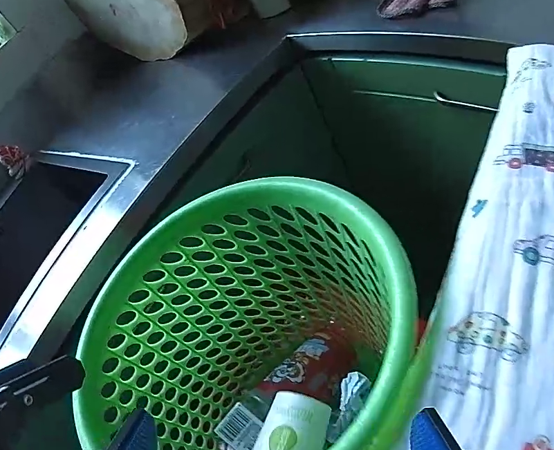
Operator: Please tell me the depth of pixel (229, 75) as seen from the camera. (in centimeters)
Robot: roughly 58 centimeters
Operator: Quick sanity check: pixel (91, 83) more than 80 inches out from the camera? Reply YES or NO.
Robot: NO
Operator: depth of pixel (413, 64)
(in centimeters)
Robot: roughly 52 centimeters
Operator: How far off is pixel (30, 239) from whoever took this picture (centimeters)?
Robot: roughly 74 centimeters
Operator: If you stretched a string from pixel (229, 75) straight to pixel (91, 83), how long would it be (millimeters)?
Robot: roughly 462 millimeters
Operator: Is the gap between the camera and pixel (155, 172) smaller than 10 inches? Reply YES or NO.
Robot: NO
